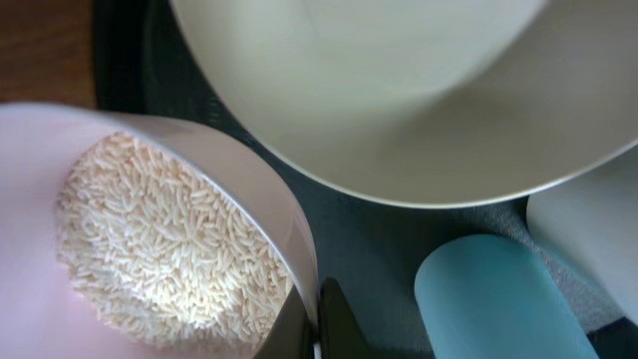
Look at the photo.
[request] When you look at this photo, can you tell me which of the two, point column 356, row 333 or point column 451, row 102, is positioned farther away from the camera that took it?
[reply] Point column 451, row 102 sits farther back.
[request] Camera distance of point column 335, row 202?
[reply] It's 19.7cm away.
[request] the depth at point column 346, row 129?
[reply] Point column 346, row 129 sits about 16.2cm away.
